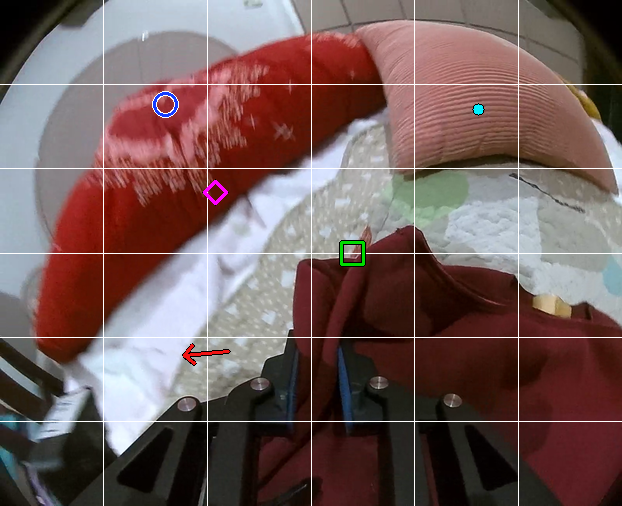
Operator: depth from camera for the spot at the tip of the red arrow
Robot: I'd say 19.9 centimeters.
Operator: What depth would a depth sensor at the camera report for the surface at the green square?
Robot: Somewhere near 21.2 centimeters.
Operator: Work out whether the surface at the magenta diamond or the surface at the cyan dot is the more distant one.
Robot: The surface at the magenta diamond is further away.
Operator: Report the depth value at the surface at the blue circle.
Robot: Around 25.5 centimeters.
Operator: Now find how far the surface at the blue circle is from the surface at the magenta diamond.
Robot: Around 20.6 centimeters.
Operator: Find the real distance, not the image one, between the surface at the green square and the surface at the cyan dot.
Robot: That's roughly 19.9 centimeters.
